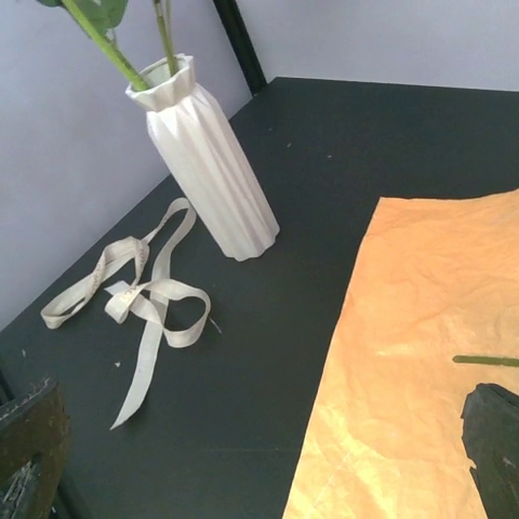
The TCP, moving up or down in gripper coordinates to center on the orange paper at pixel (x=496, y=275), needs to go 0.11 m down.
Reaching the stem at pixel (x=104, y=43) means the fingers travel 0.14 m to the left, 0.08 m up and 0.35 m forward.
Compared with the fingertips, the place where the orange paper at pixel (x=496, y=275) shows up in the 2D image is higher.
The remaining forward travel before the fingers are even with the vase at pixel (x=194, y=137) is 0.35 m.
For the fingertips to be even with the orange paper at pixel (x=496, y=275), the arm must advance 0.27 m.
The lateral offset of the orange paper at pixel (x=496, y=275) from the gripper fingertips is 0.21 m to the right.
